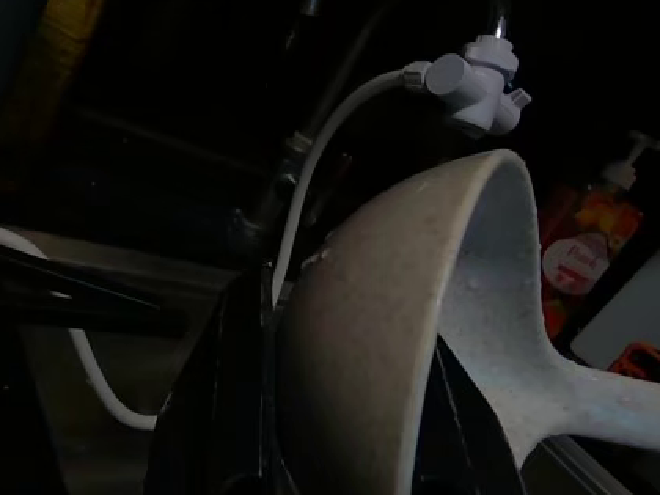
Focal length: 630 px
Q: how far away is the surface at (582, 253) from the camera in this shot
Options: 1.240 metres | 0.727 metres
A: 0.727 metres
Q: how far apart the surface at (299, 365) and the bowl at pixel (387, 348)
Options: 0.016 metres | 0.061 metres | 0.032 metres
A: 0.016 metres
Q: Can you tell how far the bowl at pixel (387, 348) is from the camera?
Options: 0.146 metres | 0.070 metres
A: 0.070 metres
Q: Is distance camera to the surface at (313, 294) smaller than 0.042 metres?
Options: Yes | No
A: No
Q: distance from camera to the surface at (299, 365)?
Options: 0.248 metres | 0.142 metres | 0.082 metres
A: 0.082 metres
